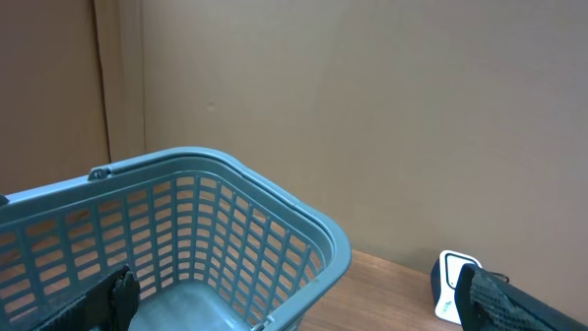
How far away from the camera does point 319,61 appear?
24.96 inches

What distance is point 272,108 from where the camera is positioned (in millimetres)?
704

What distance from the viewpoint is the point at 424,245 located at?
2.401ft

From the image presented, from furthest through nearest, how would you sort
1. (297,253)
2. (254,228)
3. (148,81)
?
(148,81) → (254,228) → (297,253)

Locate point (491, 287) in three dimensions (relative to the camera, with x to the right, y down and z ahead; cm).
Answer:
(4.9, 3.0, 7.7)

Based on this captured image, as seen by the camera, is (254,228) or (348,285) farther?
(348,285)

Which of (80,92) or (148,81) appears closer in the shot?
(80,92)

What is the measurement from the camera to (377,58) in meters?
0.60

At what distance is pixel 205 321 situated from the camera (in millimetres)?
508

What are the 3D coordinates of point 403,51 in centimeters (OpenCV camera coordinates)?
(20.0, -20.8, 58.4)

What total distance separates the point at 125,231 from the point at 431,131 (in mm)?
559

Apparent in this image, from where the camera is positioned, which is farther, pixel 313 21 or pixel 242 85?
pixel 242 85

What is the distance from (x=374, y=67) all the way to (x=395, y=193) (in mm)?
274

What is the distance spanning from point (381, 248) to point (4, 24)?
0.82 meters

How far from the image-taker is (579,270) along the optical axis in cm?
65.1

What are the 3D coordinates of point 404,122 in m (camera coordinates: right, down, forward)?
(0.220, -0.085, 0.635)

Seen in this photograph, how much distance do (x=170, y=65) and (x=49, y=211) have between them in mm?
471

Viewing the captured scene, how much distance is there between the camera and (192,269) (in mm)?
546

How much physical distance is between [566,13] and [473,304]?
0.62 meters

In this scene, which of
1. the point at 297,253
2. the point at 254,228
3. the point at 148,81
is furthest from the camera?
the point at 148,81

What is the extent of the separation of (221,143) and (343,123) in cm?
30.2

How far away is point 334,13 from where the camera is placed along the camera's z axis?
591 mm

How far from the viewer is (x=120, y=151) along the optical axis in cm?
77.3
